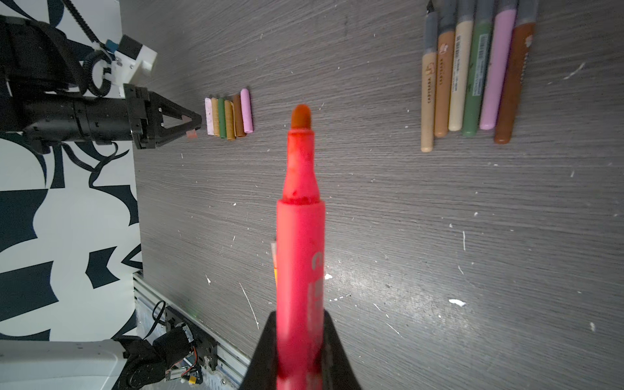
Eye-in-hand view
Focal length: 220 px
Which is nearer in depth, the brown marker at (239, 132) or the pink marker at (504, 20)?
The pink marker.
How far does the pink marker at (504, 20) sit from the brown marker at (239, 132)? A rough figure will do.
12 in.
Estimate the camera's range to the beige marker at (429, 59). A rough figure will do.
8 in.
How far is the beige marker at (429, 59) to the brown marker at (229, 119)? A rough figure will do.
11 in.
